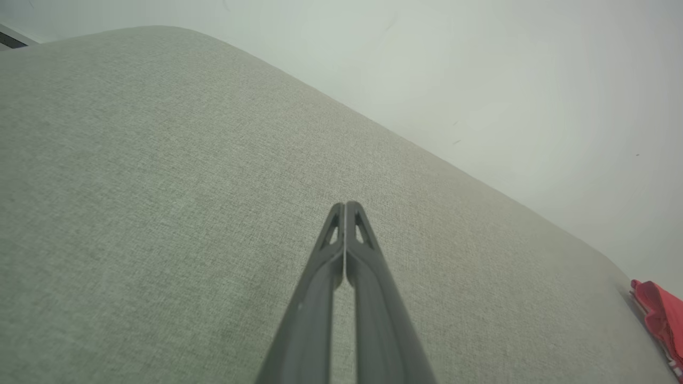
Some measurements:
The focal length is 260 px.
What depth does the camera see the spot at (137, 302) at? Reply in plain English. The z-distance from the camera to the spot at (137, 302) is 13cm.
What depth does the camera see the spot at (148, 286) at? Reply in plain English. The z-distance from the camera to the spot at (148, 286) is 13cm.
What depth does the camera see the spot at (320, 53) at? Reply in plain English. The z-distance from the camera to the spot at (320, 53) is 53cm.
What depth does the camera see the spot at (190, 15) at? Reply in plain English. The z-distance from the camera to the spot at (190, 15) is 51cm.
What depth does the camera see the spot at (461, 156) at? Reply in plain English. The z-distance from the camera to the spot at (461, 156) is 63cm.
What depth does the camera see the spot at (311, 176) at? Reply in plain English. The z-distance from the camera to the spot at (311, 176) is 24cm.
